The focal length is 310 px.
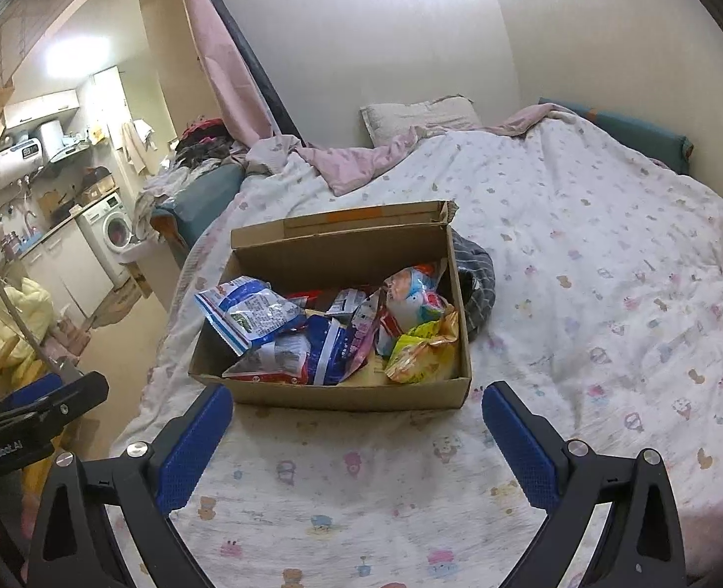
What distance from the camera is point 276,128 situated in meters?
1.10

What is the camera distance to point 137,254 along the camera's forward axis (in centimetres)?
82.3

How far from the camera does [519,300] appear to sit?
0.37 m

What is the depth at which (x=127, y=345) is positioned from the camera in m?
1.40

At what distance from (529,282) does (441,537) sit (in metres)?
0.34

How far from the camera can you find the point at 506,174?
0.70 meters

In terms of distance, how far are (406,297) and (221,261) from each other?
426 mm

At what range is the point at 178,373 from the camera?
15.91 inches

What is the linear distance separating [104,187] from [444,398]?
3.21m

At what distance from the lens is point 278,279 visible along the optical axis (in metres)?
0.42

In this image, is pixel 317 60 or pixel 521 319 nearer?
pixel 521 319

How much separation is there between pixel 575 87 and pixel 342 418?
156.0cm

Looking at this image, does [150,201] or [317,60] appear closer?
[150,201]

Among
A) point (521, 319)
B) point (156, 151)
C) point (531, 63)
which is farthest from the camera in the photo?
point (156, 151)

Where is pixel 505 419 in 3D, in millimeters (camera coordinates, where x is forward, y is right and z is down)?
(89, 49, 42)

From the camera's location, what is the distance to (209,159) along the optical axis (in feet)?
2.86

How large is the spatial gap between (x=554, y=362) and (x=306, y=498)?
29.8 cm

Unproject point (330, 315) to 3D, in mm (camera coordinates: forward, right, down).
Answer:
(329, -33, 23)

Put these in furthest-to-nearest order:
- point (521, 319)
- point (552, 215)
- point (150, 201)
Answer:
point (150, 201)
point (552, 215)
point (521, 319)

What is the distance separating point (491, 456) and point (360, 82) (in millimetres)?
1754

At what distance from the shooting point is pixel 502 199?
1.953 feet

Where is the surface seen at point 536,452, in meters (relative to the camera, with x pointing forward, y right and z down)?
(0.067, 0.049, 0.044)

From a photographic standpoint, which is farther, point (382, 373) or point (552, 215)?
point (552, 215)
